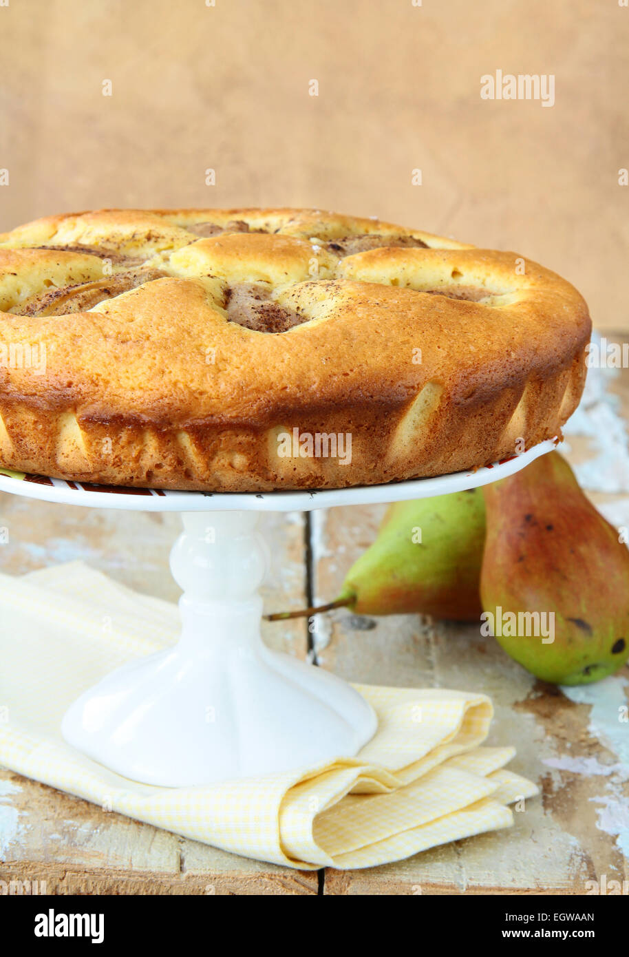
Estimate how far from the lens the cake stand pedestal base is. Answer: 23.7 in
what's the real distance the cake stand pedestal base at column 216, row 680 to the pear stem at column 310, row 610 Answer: 3.4 in
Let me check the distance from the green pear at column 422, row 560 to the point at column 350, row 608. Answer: 1.5 in
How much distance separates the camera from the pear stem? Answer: 26.7 in
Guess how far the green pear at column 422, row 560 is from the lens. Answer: 27.5 in
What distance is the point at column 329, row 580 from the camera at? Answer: 29.8 in
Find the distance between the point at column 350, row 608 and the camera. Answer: 27.7 in
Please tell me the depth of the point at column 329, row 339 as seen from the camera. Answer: 20.5 in
